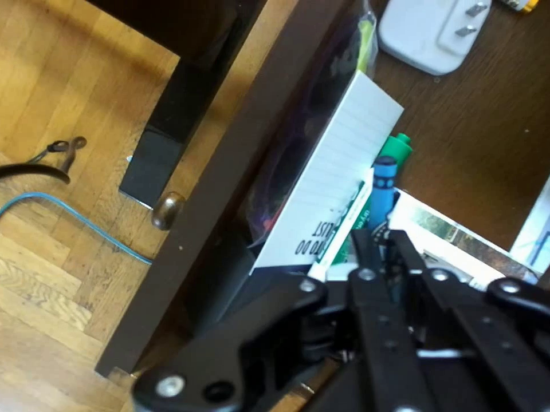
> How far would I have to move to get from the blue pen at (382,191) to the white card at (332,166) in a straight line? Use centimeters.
9.6 cm
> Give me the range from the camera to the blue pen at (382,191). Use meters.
0.150 m
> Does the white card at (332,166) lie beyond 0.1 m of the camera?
yes
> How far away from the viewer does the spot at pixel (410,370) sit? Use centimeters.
7.9 cm
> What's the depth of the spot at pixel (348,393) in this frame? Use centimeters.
8.3 cm
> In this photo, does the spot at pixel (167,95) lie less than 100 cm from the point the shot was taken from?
yes
